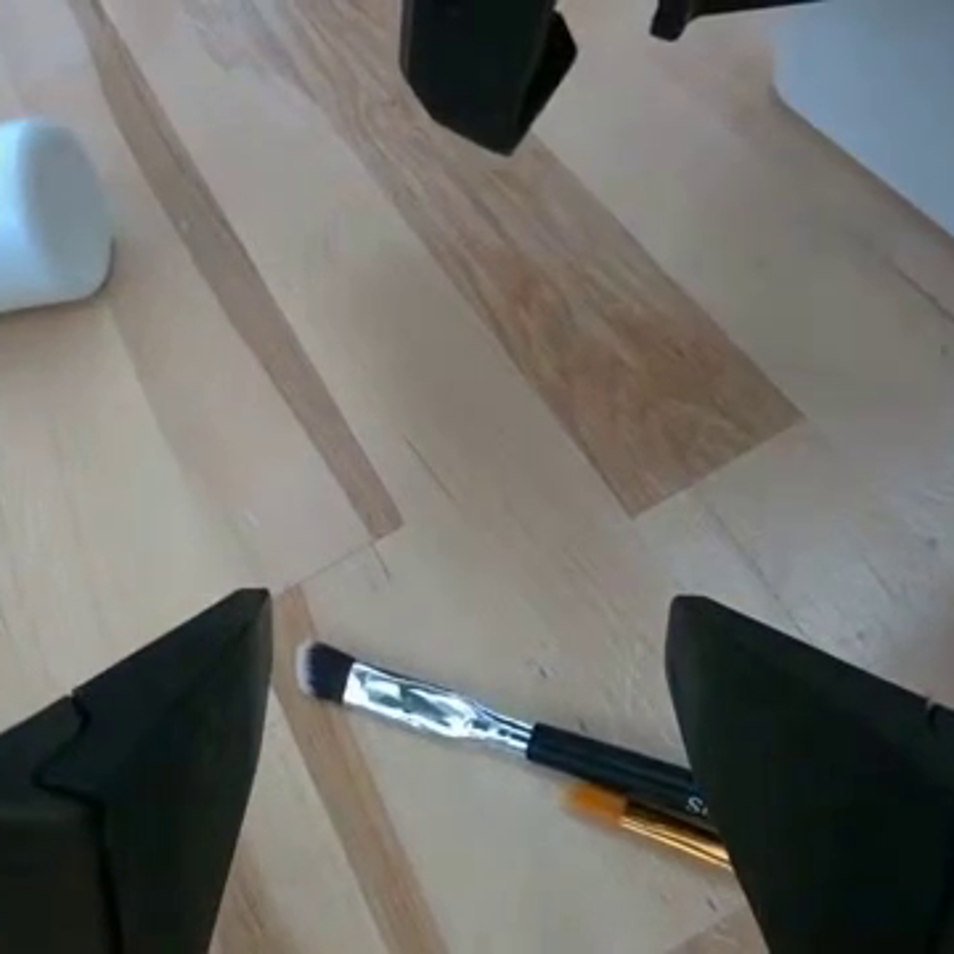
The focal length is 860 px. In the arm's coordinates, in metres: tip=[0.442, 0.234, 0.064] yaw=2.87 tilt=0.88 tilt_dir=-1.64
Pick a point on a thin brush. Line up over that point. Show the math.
Thin brush: at (510, 738)
Spot straight below the gripper: (525, 741)
Error right in the image ≈ -0.003 m
Error up in the image ≈ 0.000 m
Image right, in the arm's axes = (cos(yaw), sin(yaw)) = (cos(2.87), sin(2.87)) = (-0.963, 0.268)
Image up, in the arm's axes = (-sin(yaw), cos(yaw)) = (-0.268, -0.963)
Move = error right × image right + error up × image up = -0.003 × (-0.963, 0.268) + 0.000 × (-0.268, -0.963) = (0.003, -0.001) m
Target = tip + move = (0.442, 0.234) + (0.003, -0.001) = (0.445, 0.233) m
Length of the move = √(0.003² + (-0.001)²) = 0.003 m
Lined up before the move (within 0.02 m)? 0.003 < 0.02, so yes
